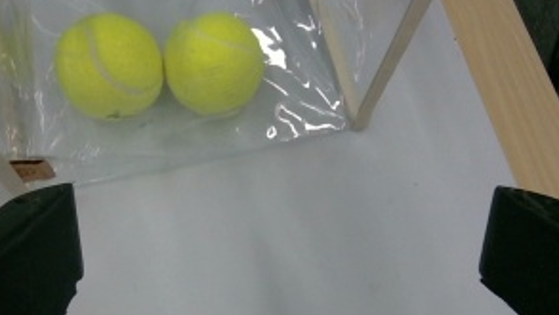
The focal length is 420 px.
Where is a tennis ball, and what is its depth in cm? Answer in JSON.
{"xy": [107, 50], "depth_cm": 24.2}
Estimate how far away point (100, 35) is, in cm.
24.3
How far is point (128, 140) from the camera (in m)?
0.292
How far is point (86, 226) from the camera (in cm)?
27.2
